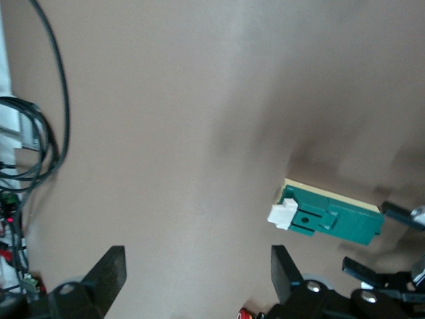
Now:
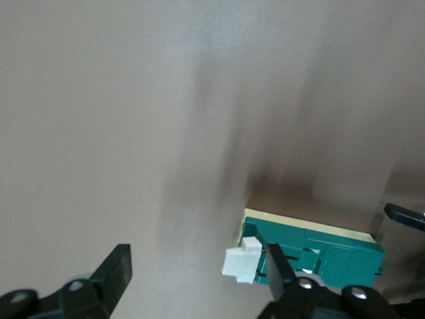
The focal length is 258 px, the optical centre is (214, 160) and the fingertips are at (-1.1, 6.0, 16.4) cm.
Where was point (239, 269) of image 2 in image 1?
[279, 219]
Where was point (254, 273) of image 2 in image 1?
[289, 223]
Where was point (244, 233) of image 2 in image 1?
[284, 195]
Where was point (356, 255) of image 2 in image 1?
[363, 219]
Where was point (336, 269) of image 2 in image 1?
[347, 226]
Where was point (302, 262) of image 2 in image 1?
[324, 219]
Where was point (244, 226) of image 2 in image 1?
[285, 191]
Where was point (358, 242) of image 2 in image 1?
[366, 211]
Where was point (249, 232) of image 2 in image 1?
[288, 195]
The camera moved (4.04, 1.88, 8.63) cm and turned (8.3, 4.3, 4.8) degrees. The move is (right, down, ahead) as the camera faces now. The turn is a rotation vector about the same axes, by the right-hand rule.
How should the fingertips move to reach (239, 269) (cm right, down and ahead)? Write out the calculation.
Match in image 1: (279, 219)
Lens distortion: small
Corrected for the turn = (279, 219) rotated by (-8.3, -4.3, -4.8) degrees = (267, 253)
Disparity in x = 267 - 239 = 28 px
Pixels from centre = 267 - 214 = 53 px
Depth = (focal length * move right - pixels from centre * move ahead) / disparity = (258 * 4.04 - 53 * 8.63) / 28 = (1042.32 - 457.39) / 28 = 584.93 / 28 = 20.9 cm
Right of the camera = (x - centre x) * depth / focal length = (239 - 214) * 20.9 / 258 = 2.0 cm
Down from the camera = (y - centre y) * depth / focal length = (269 - 160) * 20.9 / 258 = 8.8 cm
Offset = (right, down, depth) - fingertips = (2.0, 8.8, 20.9) - (-1.1, 6.0, 16.4) = (3.1, 2.8, 4.5) cm
Between the fingers? no
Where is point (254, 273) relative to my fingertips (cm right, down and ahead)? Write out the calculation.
Match in image 1: (289, 223)
Lens distortion: small
Corrected for the turn = (289, 223) rotated by (-8.3, -4.3, -4.8) degrees = (278, 257)
Disparity in x = 278 - 254 = 24 px
Pixels from centre = 278 - 214 = 64 px
Depth = (focal length * move right - pixels from centre * move ahead) / disparity = (258 * 4.04 - 64 * 8.63) / 24 = (1042.32 - 552.32) / 24 = 490 / 24 = 20.4 cm
Right of the camera = (x - centre x) * depth / focal length = (254 - 214) * 20.4 / 258 = 3.2 cm
Down from the camera = (y - centre y) * depth / focal length = (273 - 160) * 20.4 / 258 = 8.9 cm
Offset = (right, down, depth) - fingertips = (3.2, 8.9, 20.4) - (-1.1, 6.0, 16.4) = (4.3, 2.9, 4.0) cm
Between the fingers? no
